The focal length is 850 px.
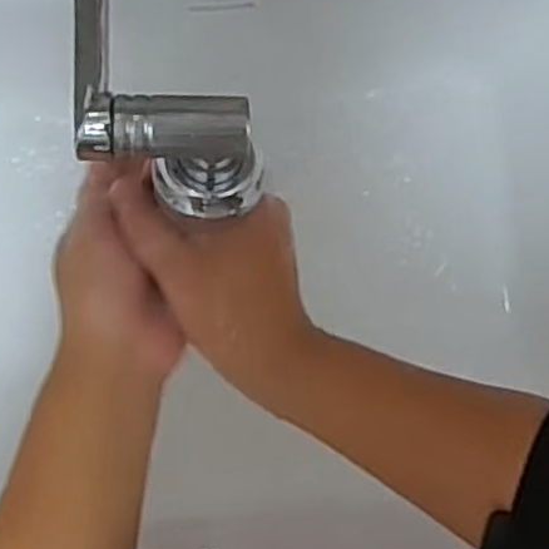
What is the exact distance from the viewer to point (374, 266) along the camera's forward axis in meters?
0.627

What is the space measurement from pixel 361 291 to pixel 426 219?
6.9 cm

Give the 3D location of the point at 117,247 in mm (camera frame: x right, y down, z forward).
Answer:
(-75, -13, 401)

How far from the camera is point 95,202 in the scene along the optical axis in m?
0.413

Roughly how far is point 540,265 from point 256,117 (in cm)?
21.7

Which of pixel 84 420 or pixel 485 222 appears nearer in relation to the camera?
pixel 84 420

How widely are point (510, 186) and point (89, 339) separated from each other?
13.06 inches

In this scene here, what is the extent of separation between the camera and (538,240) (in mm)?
593

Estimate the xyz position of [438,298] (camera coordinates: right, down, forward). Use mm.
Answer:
(114, 15, 618)

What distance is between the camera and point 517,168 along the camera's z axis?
592 millimetres

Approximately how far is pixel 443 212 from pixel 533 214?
60mm

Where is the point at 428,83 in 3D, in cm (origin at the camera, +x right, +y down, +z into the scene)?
(10.9, -13.6, 60.0)

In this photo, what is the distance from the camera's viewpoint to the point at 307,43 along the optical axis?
59.0 cm

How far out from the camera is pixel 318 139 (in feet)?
2.016

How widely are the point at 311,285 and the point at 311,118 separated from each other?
12.1cm

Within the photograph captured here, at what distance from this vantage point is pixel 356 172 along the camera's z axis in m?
0.620

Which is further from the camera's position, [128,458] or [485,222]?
[485,222]

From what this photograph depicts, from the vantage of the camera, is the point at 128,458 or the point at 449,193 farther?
the point at 449,193

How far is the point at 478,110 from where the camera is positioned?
594 millimetres

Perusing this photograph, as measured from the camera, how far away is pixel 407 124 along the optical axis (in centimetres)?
60.9

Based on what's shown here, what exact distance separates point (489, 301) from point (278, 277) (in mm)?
251
